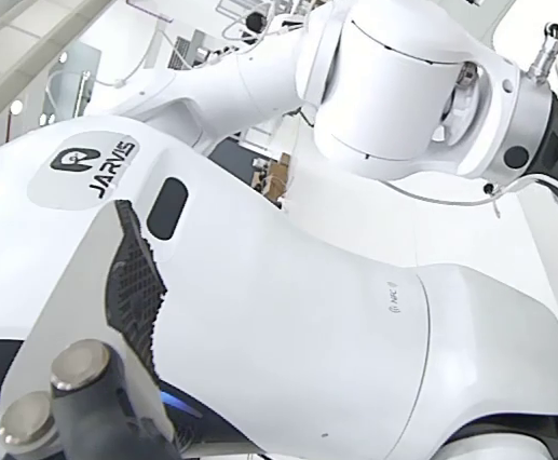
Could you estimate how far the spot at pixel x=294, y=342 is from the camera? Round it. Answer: In this image, the depth of the spot at pixel x=294, y=342 is roughly 0.45 m.
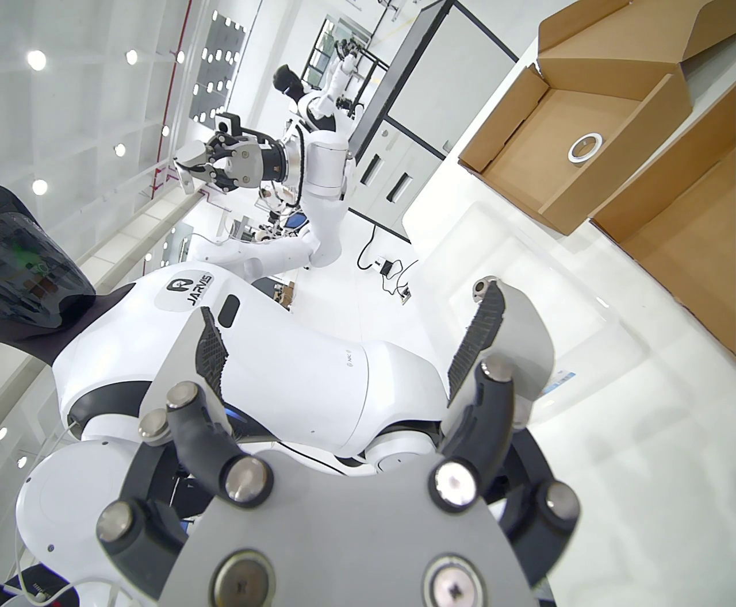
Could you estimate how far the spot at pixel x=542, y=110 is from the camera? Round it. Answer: In this image, the depth of the spot at pixel x=542, y=110 is roughly 0.51 m.
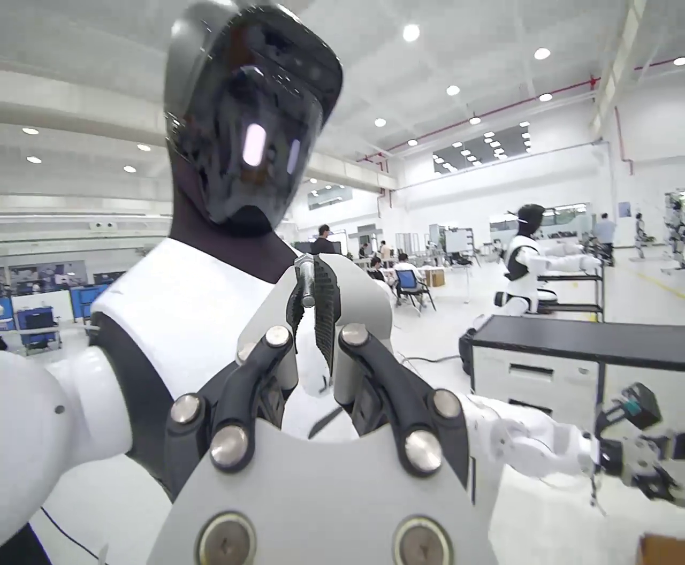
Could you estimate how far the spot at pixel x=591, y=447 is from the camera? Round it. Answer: In this image, the depth of the spot at pixel x=591, y=447 is roughly 0.35 m.
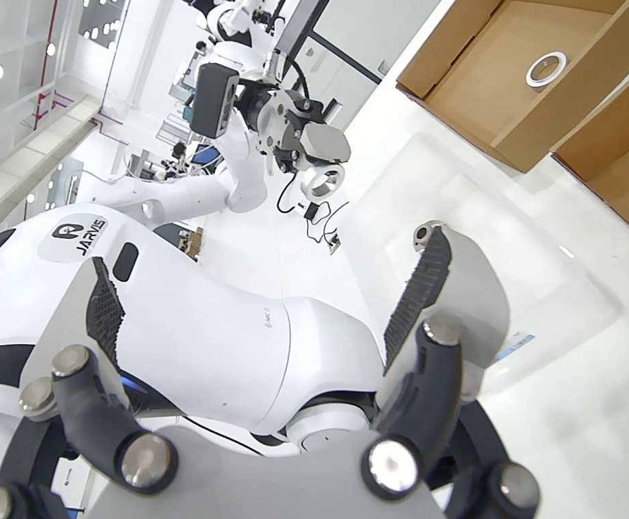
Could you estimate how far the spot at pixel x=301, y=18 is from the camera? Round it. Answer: In this image, the depth of the spot at pixel x=301, y=18 is roughly 0.95 m.
